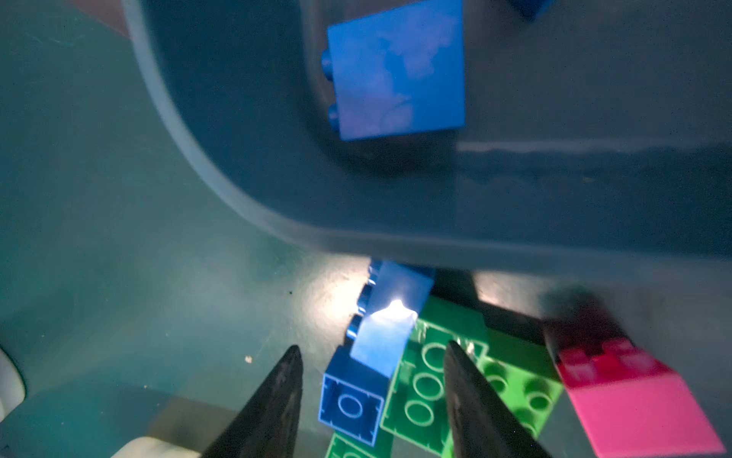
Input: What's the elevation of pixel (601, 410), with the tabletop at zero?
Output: about 2.8 cm
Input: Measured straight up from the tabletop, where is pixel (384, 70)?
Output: about 3.3 cm
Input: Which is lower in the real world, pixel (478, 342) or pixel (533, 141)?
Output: pixel (533, 141)
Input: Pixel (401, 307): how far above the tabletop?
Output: about 3.0 cm
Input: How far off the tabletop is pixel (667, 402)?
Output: about 2.8 cm
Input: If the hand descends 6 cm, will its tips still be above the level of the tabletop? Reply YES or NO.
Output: NO
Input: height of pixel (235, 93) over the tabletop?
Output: about 4.8 cm
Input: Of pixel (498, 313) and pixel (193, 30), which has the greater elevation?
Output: pixel (193, 30)
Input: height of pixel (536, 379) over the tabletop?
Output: about 1.8 cm
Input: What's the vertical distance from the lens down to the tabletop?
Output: about 11.2 cm
